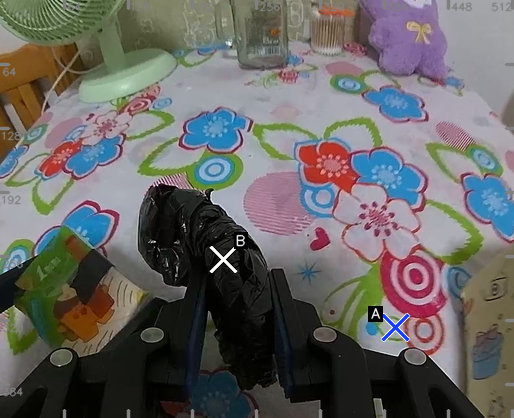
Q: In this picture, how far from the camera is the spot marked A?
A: It's 158 mm away.
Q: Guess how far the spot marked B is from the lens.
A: The spot marked B sits about 105 mm away.
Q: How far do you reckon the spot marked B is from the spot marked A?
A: Roughly 123 mm.
